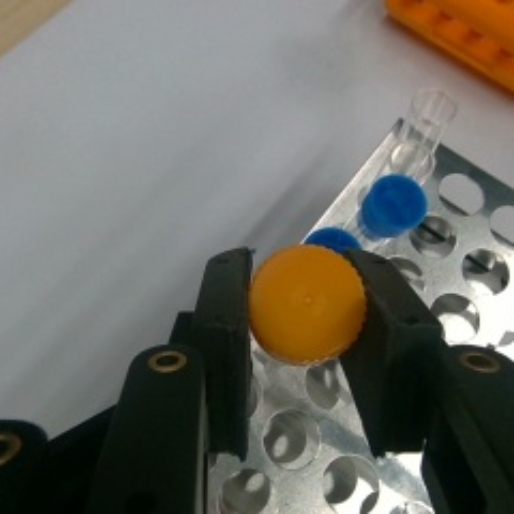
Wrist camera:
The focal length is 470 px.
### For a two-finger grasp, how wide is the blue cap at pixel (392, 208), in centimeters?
1.5 centimeters.

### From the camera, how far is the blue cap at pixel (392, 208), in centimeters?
10.9 centimeters.

